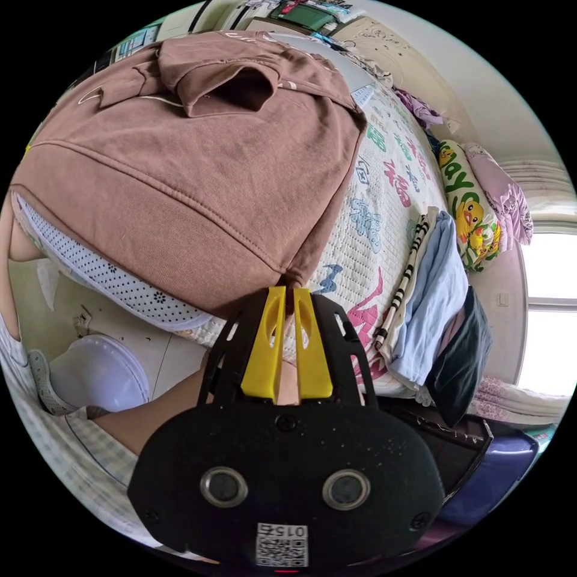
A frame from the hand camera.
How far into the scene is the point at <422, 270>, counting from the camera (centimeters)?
About 33.1 centimeters
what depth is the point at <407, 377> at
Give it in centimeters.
About 29.2 centimeters
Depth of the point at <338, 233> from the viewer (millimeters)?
About 242 millimeters
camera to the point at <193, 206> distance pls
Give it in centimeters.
About 12.6 centimeters
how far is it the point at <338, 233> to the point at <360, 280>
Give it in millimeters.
About 82 millimeters
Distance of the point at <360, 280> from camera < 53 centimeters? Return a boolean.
True
